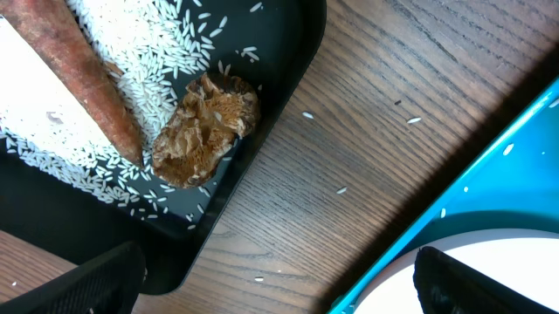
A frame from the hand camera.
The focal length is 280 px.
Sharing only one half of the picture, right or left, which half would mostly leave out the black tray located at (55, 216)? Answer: right
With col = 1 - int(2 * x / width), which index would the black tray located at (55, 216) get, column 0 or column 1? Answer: column 1
